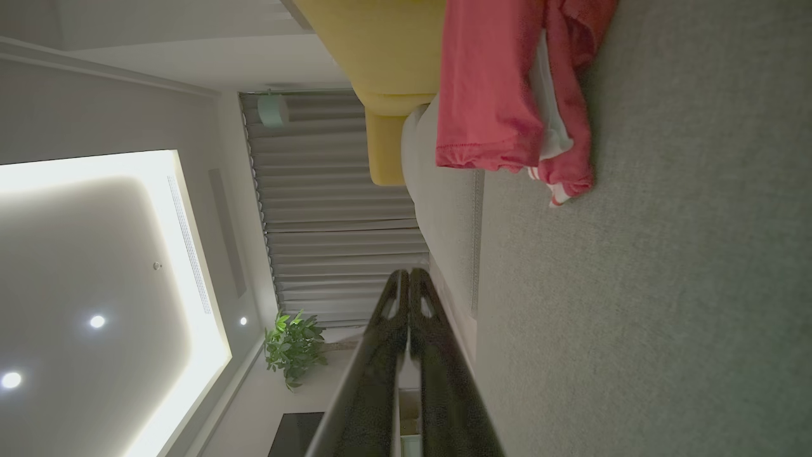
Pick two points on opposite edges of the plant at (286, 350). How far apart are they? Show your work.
True size ~ 68.1 cm
Edge pixels: (267, 366), (317, 326)
Size in pixels = sqrt((317 - 267)**2 + (366 - 326)**2) = 64 px
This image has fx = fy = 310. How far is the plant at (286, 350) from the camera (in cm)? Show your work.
Depth = focal length * true size / size in pixels = 310 * 68.1 / 64 = 329.9 cm
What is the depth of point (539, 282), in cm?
22.7
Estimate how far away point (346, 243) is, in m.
3.90
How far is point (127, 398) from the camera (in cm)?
208.6
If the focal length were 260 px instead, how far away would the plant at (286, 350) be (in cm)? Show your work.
Depth = focal length * true size / size in pixels = 260 * 68.1 / 64 = 276.7 cm
